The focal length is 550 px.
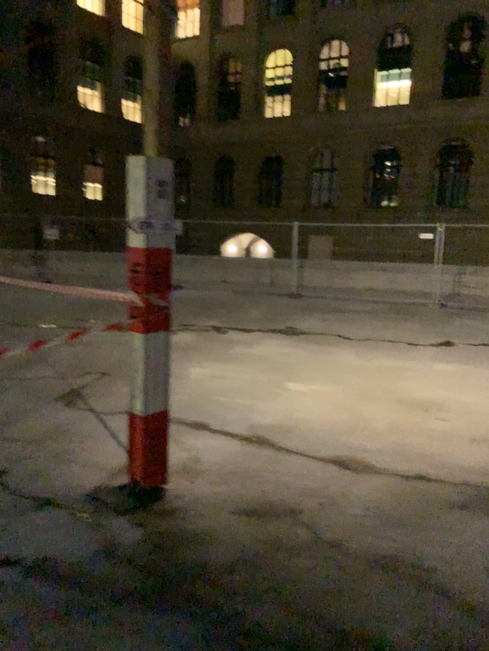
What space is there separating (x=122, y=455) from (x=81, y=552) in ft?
3.90

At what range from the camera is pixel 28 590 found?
2.42 metres

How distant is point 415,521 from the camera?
3.12 m

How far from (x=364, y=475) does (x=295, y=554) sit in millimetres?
1168

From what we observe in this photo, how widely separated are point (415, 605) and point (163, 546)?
4.04ft

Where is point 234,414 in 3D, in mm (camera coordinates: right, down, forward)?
(-82, 859, 4871)

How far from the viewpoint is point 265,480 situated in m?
3.62

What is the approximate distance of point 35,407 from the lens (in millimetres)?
4965

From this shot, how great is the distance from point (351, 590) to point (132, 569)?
3.35 ft

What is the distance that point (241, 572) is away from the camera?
102 inches

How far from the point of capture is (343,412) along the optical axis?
16.1ft

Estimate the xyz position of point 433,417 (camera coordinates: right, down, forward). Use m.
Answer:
(1.65, 0.86, 4.75)

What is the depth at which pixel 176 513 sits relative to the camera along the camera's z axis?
3133 millimetres

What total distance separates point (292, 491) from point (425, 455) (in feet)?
3.91

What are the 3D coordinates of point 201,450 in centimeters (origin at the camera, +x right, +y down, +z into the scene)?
(-32, 99, 411)

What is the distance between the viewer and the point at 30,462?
3.83 m

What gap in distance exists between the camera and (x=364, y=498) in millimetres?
3402
